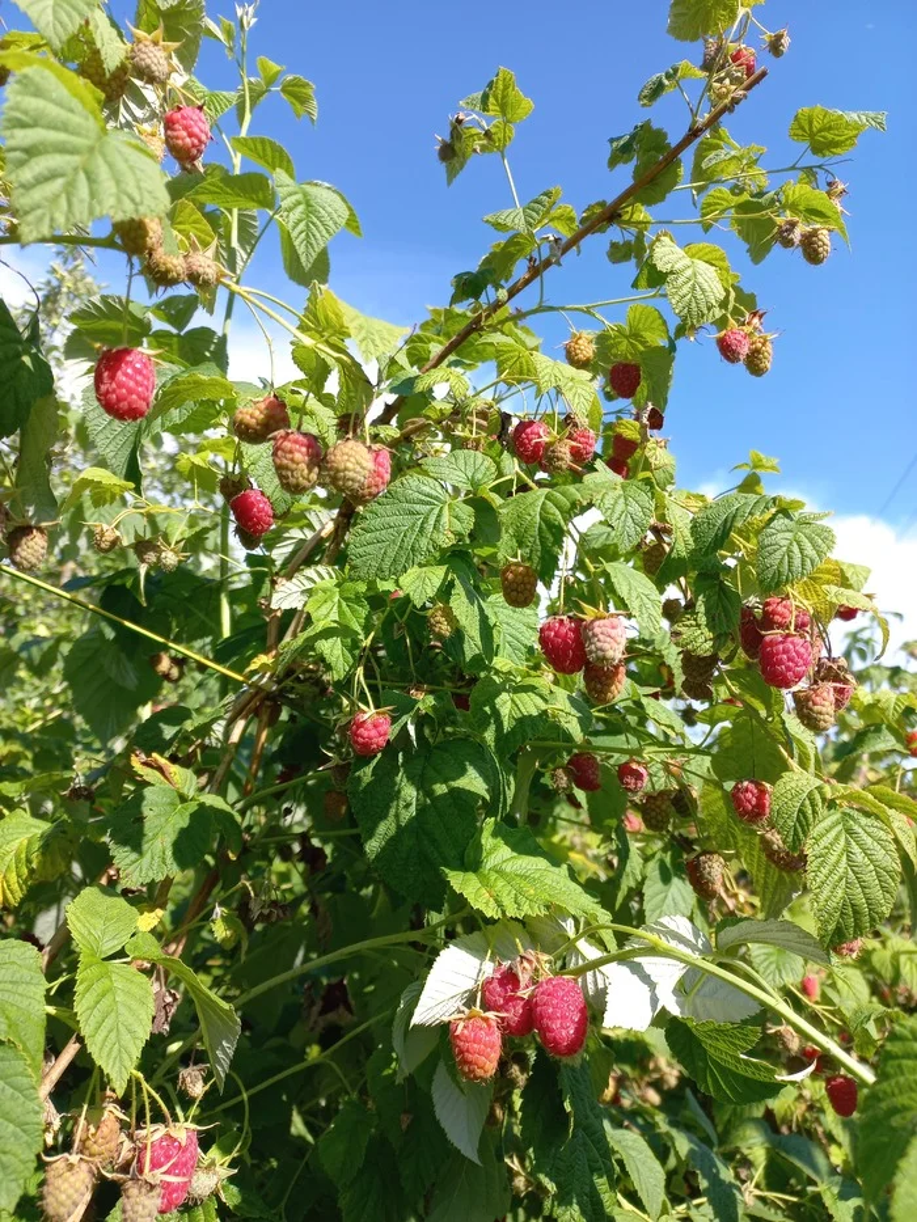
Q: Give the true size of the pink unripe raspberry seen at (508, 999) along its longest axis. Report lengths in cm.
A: 2.2 cm.
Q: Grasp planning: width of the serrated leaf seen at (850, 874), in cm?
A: 4.0 cm.
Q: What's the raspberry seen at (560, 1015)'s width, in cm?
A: 1.6 cm.
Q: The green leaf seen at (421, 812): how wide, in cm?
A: 4.4 cm.
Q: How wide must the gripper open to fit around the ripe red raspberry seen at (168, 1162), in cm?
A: 1.8 cm.
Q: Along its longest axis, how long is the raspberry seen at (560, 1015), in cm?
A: 2.3 cm.
